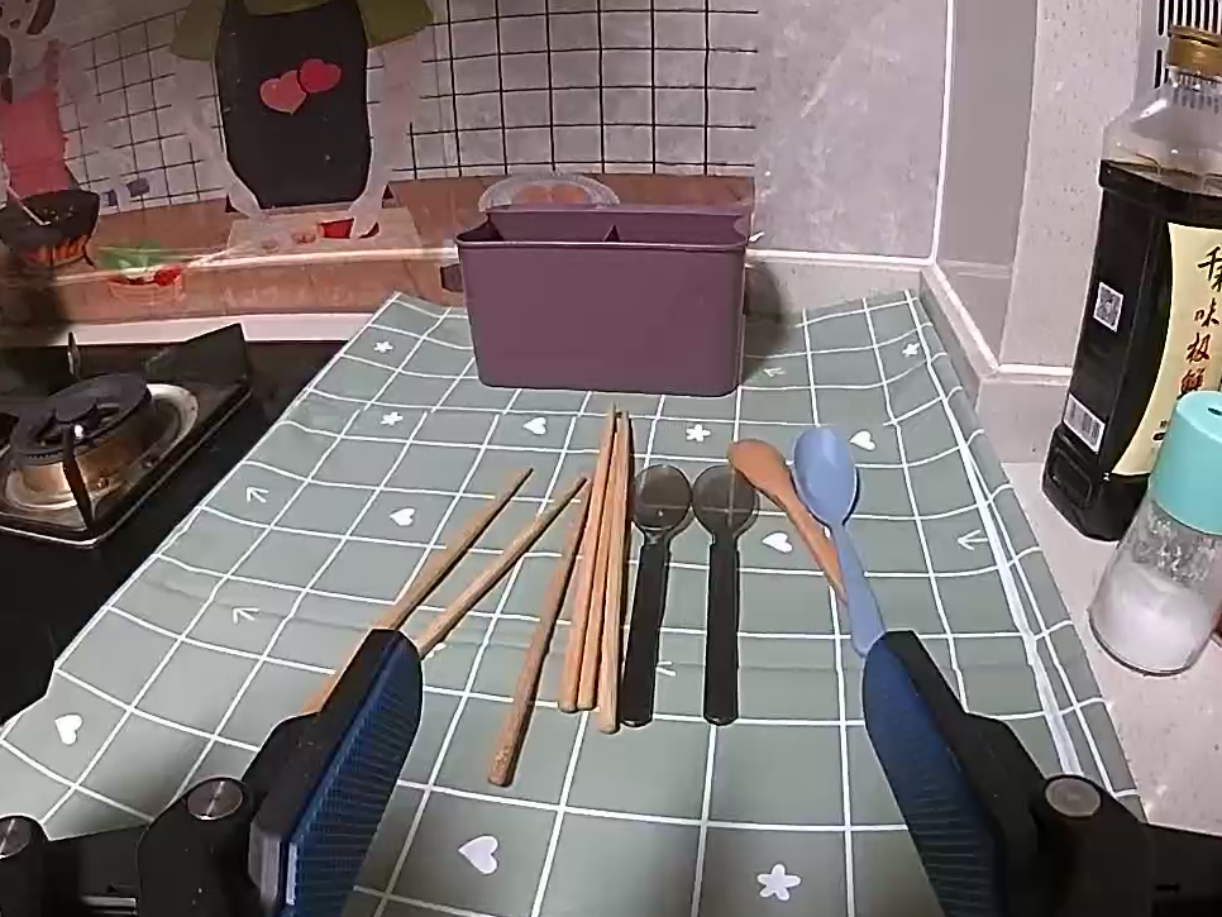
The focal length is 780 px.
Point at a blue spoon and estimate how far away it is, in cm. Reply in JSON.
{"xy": [824, 471], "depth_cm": 40.8}
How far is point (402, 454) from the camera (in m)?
0.461
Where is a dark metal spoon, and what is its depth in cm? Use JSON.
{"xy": [662, 498], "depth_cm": 40.8}
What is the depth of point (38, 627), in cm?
31.1
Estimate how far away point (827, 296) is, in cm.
60.9
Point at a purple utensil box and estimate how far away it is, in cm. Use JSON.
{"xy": [628, 300], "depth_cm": 48.7}
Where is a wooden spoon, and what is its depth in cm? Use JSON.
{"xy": [754, 459], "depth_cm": 43.2}
